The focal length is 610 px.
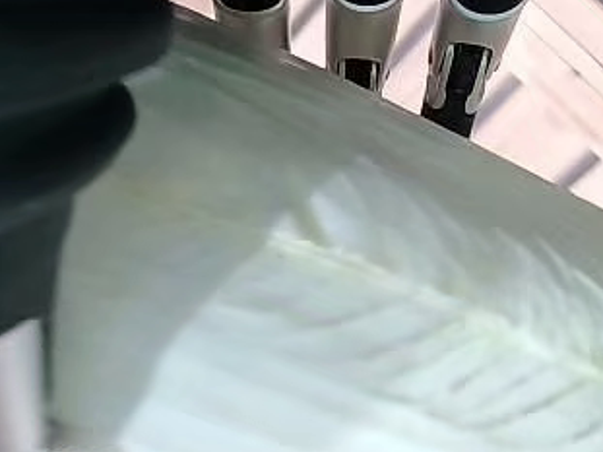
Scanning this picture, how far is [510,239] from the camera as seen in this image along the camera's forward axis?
11.7 cm

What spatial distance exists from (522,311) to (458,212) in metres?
0.02

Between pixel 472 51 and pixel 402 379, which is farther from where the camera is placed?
pixel 472 51

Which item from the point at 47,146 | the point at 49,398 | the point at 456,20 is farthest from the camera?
the point at 456,20

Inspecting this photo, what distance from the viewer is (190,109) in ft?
0.33

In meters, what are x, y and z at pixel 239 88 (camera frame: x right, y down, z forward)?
(-0.011, -0.023, 0.107)

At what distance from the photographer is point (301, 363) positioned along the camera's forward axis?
0.304ft

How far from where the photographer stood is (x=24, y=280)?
0.07 metres

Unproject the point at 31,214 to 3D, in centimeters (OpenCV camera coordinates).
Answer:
(-2.7, -0.1, 6.2)

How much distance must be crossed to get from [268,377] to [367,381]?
0.02 metres

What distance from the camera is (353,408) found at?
0.10 metres

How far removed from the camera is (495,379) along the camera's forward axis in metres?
0.10

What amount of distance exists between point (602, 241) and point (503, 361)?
44 millimetres

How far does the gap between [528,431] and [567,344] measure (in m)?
0.02

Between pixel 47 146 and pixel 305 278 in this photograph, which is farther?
pixel 305 278

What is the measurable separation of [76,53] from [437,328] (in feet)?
0.22

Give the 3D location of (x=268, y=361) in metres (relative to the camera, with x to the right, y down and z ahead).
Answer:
(-0.005, 0.021, 0.091)

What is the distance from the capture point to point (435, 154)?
12.4cm

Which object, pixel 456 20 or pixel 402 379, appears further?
pixel 456 20

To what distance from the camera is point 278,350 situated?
0.300 feet

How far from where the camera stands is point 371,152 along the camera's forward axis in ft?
0.37

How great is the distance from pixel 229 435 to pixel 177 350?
0.02 m

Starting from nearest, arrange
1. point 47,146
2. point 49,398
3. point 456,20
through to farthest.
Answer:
point 47,146 < point 49,398 < point 456,20
